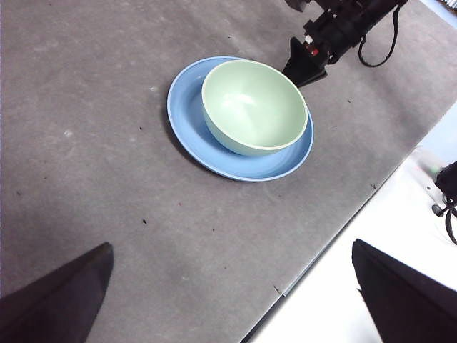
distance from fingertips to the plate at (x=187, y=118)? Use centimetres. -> approx 32.2 cm
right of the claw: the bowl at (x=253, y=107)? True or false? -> True.
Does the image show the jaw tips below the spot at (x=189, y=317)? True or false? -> False.
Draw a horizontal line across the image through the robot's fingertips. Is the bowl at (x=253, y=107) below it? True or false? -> False.
